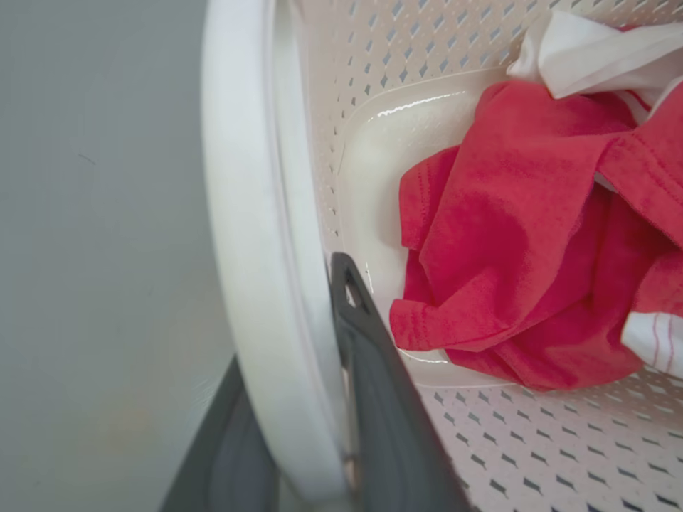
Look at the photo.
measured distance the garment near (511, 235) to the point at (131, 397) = 260 mm
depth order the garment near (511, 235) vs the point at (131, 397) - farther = the point at (131, 397)
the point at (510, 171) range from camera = 154 mm
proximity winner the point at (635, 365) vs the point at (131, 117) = the point at (635, 365)
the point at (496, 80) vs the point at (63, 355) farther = the point at (63, 355)
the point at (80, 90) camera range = 210 mm
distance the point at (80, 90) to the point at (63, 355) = 186 mm
